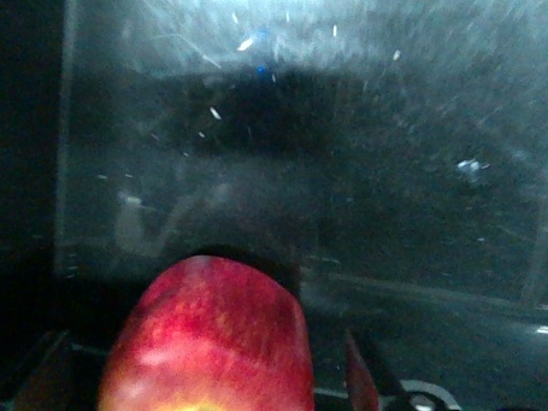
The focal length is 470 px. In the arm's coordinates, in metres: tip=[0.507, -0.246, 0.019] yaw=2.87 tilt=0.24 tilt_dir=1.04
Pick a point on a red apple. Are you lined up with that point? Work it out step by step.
Red apple: at (207, 358)
Going straight down, the gripper lands at: (211, 339)
Offset right in the picture ≈ 0.002 m
Offset up in the picture ≈ 0.014 m (measured parallel to the ground, though from here the point appears below the landing spot)
Picture right, in the arm's axes = (cos(yaw), sin(yaw)) = (cos(2.87), sin(2.87)) = (-0.963, 0.268)
Picture up, in the arm's axes = (-sin(yaw), cos(yaw)) = (-0.268, -0.963)
Move = offset right × picture right + offset up × picture up = 0.002 × (-0.963, 0.268) + 0.014 × (-0.268, -0.963) = (-0.006, -0.013) m
New position = tip + move = (0.507, -0.246) + (-0.006, -0.013) = (0.501, -0.259) m
Distance to move = √((-0.006)² + (-0.013)²) = 0.014 m
Lined up (within 0.02 m)? 0.014 < 0.02, so yes
